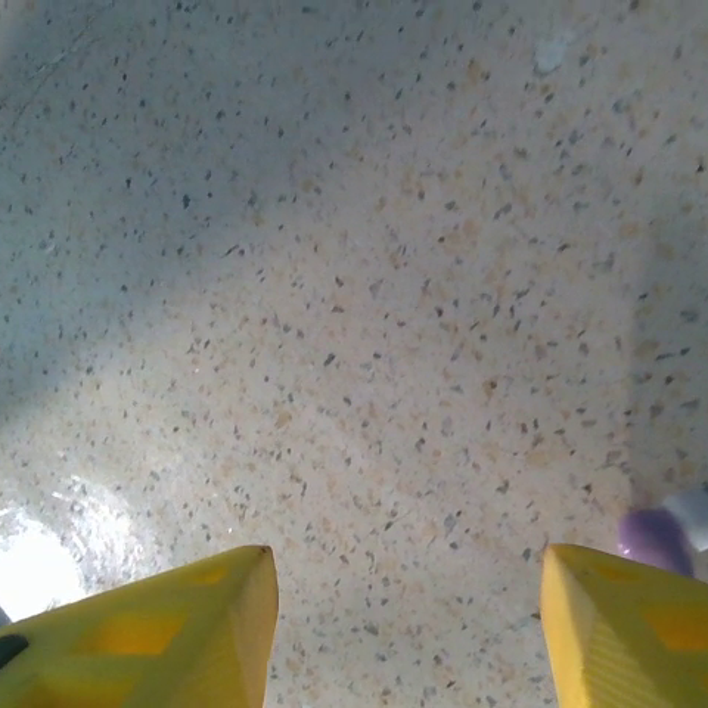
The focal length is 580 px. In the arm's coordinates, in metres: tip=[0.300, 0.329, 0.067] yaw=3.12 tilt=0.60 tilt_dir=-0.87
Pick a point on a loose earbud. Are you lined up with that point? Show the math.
Loose earbud: pixel (663, 530)
Going straight down, the gripper lands at: (500, 493)
Gap right in the image: about 0.037 m
Gap up in the image: about -0.004 m
Image right, in the arm's axes = (cos(yaw), sin(yaw)) = (cos(3.12), sin(3.12)) = (-1.000, 0.022)
Image up, in the arm's axes = (-sin(yaw), cos(yaw)) = (-0.022, -1.000)
Move = gap right * image right + gap up * image up = 0.037 * (-1.000, 0.022) + (-0.004) * (-0.022, -1.000) = (-0.037, 0.005) m
Target = tip + move = (0.300, 0.329) + (-0.037, 0.005) = (0.263, 0.334) m
Length of the move = sqrt((-0.037)^2 + 0.005^2) = 0.037 m
Lined up (within 0.02 m)? 0.037 >= 0.02, so no
